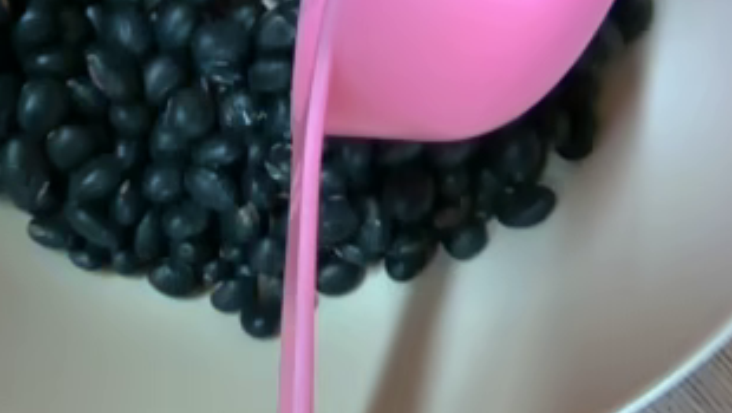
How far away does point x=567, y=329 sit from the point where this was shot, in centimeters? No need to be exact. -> Roughly 13 cm from the viewpoint.
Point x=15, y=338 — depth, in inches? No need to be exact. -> Roughly 5 in from the viewpoint.
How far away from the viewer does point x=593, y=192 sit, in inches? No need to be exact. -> The camera is 6 in from point x=593, y=192.
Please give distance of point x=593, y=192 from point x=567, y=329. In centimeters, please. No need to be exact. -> approx 3 cm
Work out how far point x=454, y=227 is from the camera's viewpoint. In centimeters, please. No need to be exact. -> Its depth is about 16 cm.
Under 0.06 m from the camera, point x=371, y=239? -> nope
